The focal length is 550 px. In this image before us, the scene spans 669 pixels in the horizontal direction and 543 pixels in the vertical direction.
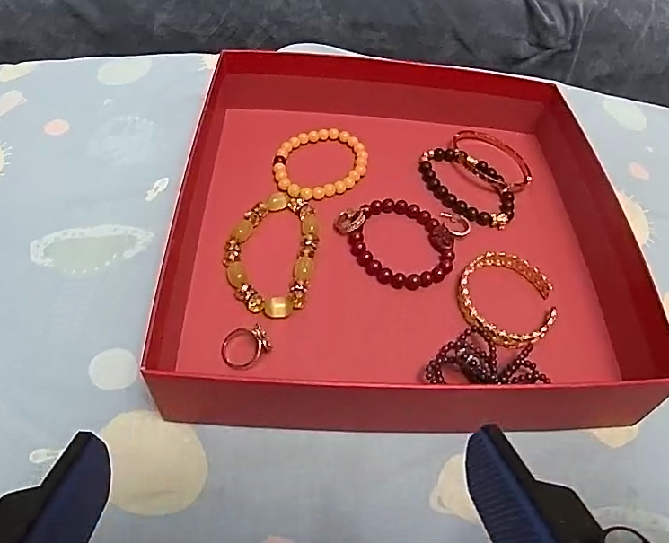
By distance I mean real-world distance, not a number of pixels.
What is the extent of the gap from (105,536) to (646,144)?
484 millimetres

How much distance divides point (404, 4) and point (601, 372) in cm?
68.7

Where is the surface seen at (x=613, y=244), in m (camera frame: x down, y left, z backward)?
(-0.016, -0.162, -0.291)

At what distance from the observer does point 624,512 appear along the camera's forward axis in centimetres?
22.5

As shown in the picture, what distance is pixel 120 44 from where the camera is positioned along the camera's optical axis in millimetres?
767

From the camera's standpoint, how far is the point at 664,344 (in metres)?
0.235

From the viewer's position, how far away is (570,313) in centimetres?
29.7

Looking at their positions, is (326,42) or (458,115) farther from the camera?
(326,42)

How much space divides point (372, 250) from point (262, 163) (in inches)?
3.72

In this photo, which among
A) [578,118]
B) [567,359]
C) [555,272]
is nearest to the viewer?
[567,359]

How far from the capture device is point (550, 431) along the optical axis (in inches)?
9.85

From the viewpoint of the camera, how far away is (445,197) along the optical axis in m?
0.339

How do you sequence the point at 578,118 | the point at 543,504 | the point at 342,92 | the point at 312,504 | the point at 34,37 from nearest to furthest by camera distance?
the point at 543,504 < the point at 312,504 < the point at 342,92 < the point at 578,118 < the point at 34,37

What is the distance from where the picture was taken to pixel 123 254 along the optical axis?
29.2 cm

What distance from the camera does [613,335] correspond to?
284mm

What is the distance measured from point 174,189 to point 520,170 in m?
0.234

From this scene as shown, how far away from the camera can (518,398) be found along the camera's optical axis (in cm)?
21.5

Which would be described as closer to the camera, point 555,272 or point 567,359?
point 567,359

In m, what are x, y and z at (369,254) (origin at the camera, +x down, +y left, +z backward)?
(-0.009, -0.019, -0.301)

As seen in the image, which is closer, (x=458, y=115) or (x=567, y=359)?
(x=567, y=359)

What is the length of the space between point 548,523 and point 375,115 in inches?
13.50

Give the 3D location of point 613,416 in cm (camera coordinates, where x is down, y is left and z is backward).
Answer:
(7.0, -13.9, -24.1)

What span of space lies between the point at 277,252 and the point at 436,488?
151 mm
